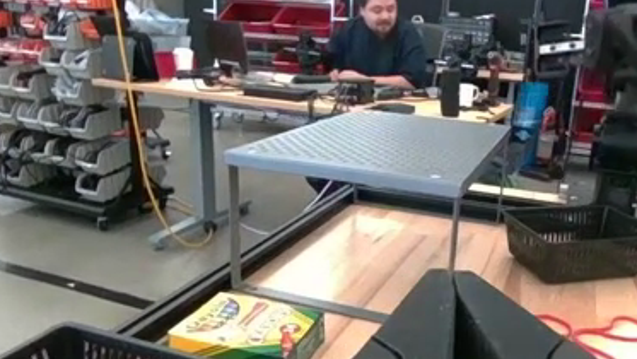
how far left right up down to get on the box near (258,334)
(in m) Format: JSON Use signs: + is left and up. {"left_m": 0.118, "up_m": -0.176}
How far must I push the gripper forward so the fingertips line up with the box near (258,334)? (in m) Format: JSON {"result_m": 0.257}
